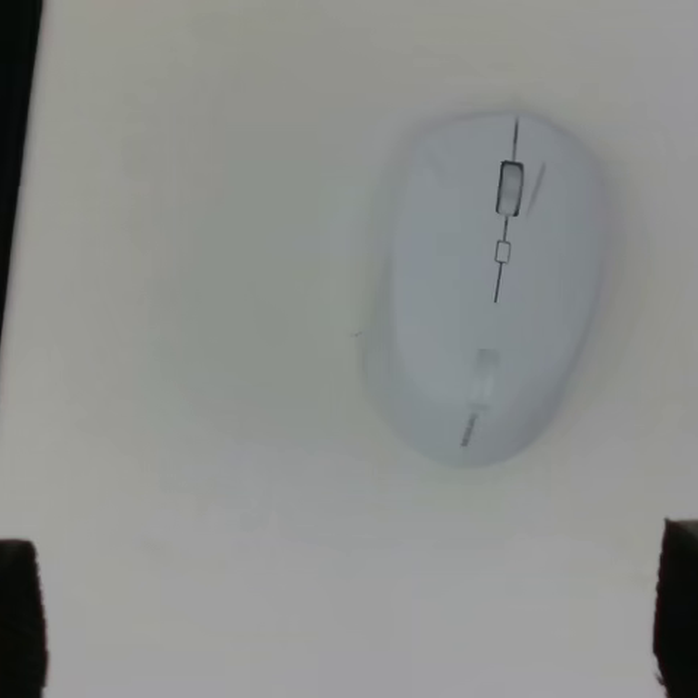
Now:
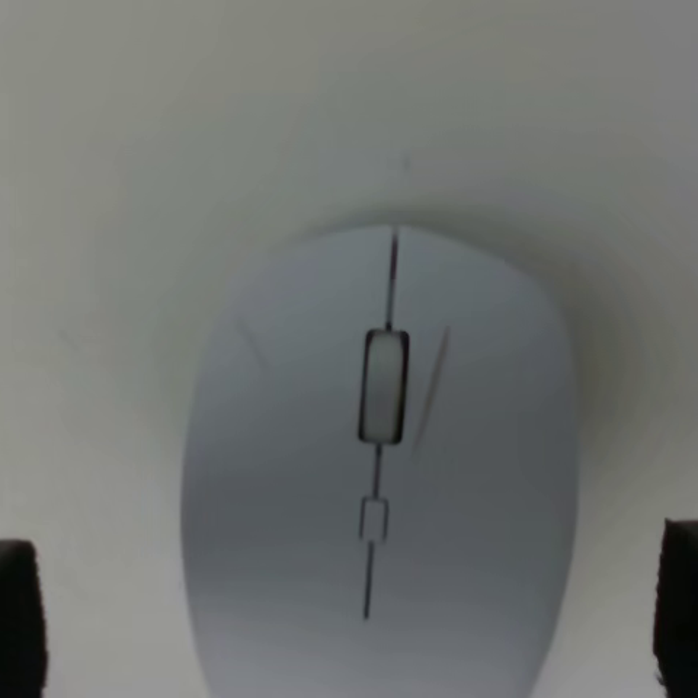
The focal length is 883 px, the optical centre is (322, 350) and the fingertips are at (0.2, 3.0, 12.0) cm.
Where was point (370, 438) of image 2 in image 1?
[502, 212]
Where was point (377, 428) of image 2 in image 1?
[506, 207]
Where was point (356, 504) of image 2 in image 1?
[493, 243]
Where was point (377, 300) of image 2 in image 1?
[507, 147]
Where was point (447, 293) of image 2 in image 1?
[542, 147]
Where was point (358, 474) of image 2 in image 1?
[494, 230]
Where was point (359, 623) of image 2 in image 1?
[489, 303]
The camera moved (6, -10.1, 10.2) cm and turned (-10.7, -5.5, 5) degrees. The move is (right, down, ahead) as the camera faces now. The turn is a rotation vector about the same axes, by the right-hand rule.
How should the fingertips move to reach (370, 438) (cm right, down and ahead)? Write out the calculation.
Same point in image 1: (502, 212)
Lens distortion: small
Without the rotation = (502, 212) rotated by (10.7, 5.5, -5) degrees = (583, 10)
Parallax in y = 10 - 438 = -428 px
Pixels from centre = 10 - 350 = -340 px
Depth = (focal length * move down - pixels from centre * move ahead) / parallax = (883 * (-10.1) - (-340) * 10.2) / (-428) = (-8918.3 - (-3468)) / (-428) = -5450.3 / (-428) = 12.7 cm
Right of the camera = (x - centre x) * depth / focal length = (370 - 322) * 12.7 / 883 = 0.7 cm
Down from the camera = (y - centre y) * depth / focal length = (438 - 350) * 12.7 / 883 = 1.3 cm
Offset = (right, down, depth) - fingertips = (0.7, 1.3, 12.7) - (0.2, 3.0, 12.0) = (0.5, -1.7, 0.7) cm
Between the fingers? maybe
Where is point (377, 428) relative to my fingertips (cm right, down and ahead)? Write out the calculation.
Same point in image 1: (506, 207)
Lens distortion: small
Without the rotation = (506, 207) rotated by (10.7, 5.5, -5) degrees = (587, 3)
Parallax in y = 3 - 428 = -425 px
Pixels from centre = 3 - 350 = -347 px
Depth = (focal length * move down - pixels from centre * move ahead) / parallax = (883 * (-10.1) - (-347) * 10.2) / (-425) = (-8918.3 - (-3539.4)) / (-425) = -5378.9 / (-425) = 12.7 cm
Right of the camera = (x - centre x) * depth / focal length = (377 - 322) * 12.7 / 883 = 0.8 cm
Down from the camera = (y - centre y) * depth / focal length = (428 - 350) * 12.7 / 883 = 1.1 cm
Offset = (right, down, depth) - fingertips = (0.8, 1.1, 12.7) - (0.2, 3.0, 12.0) = (0.6, -1.9, 0.7) cm
Between the fingers? maybe
